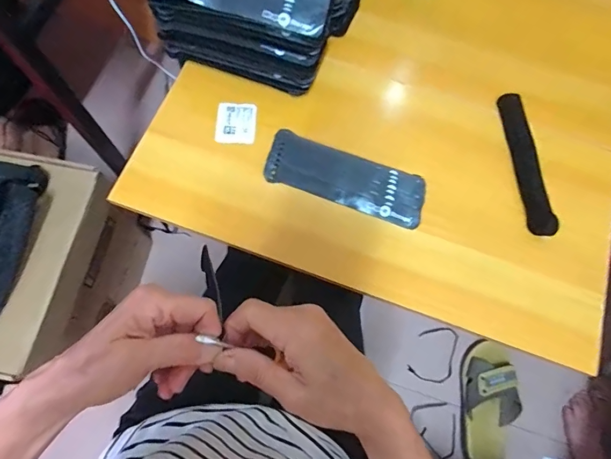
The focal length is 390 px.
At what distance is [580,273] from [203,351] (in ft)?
1.460

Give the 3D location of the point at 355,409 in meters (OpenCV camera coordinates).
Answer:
(0.031, 0.112, 0.242)

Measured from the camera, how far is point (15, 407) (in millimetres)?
237

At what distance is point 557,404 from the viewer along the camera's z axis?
0.912m

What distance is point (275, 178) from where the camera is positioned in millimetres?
486

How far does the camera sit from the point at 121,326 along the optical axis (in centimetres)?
23.5

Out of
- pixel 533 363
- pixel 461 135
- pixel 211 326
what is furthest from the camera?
pixel 533 363

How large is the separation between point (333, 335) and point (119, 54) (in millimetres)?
1159

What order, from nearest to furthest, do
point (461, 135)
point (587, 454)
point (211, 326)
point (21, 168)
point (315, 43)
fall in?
1. point (211, 326)
2. point (315, 43)
3. point (461, 135)
4. point (21, 168)
5. point (587, 454)

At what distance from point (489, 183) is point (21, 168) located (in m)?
0.705

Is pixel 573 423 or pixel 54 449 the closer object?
pixel 54 449

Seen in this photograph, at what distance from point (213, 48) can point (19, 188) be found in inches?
15.11

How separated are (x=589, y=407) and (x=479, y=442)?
0.254m

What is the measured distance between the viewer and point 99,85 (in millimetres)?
1124

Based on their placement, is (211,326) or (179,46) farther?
(179,46)

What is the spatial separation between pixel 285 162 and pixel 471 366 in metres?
0.700

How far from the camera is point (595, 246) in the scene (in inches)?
18.85

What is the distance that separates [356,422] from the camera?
0.803ft

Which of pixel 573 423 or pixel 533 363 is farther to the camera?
pixel 533 363

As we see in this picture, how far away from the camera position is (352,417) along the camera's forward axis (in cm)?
24.3

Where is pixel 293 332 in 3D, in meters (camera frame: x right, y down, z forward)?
(-0.007, 0.065, 0.246)

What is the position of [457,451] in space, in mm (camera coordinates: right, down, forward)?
(326, 478, 839)

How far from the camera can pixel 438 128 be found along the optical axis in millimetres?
536
